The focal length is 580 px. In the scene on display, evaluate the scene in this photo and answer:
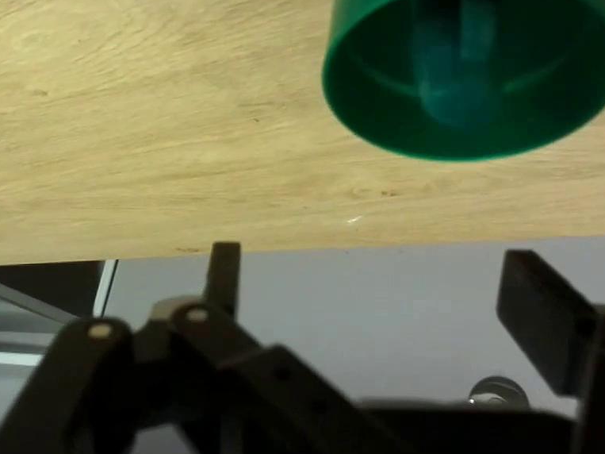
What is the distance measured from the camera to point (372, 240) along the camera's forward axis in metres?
0.50

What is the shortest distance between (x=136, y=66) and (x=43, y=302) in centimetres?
85.7

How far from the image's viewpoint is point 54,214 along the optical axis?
21.32 inches

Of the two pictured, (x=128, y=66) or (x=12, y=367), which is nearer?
(x=128, y=66)

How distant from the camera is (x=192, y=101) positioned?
350 millimetres

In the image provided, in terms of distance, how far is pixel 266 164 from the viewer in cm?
40.9

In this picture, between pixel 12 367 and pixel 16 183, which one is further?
pixel 12 367

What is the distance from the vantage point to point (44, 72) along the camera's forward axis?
338 millimetres

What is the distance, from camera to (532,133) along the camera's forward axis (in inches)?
6.89

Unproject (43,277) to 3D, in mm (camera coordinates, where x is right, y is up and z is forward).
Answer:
(-496, -97, 1077)

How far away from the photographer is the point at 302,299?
92.3cm

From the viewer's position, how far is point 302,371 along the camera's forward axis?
0.313 ft

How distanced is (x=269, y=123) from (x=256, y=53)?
6.3 centimetres

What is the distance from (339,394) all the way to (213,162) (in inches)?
13.28

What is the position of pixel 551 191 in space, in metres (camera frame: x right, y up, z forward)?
(0.159, 0.023, 0.391)

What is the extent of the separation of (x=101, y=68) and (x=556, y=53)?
0.821 ft

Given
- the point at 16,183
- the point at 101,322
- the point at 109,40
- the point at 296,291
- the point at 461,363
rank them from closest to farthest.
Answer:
the point at 101,322, the point at 109,40, the point at 16,183, the point at 461,363, the point at 296,291
